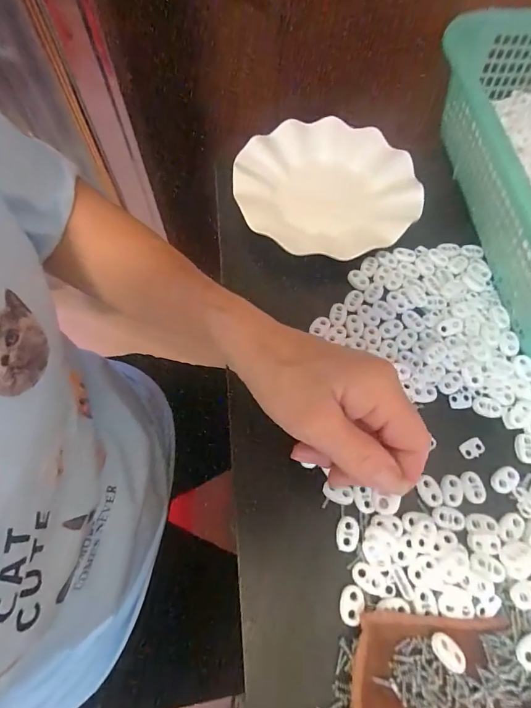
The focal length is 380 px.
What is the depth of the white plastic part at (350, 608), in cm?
25.0
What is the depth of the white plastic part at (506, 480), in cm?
28.5
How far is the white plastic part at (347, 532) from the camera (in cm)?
26.8
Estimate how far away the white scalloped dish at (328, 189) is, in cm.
39.4
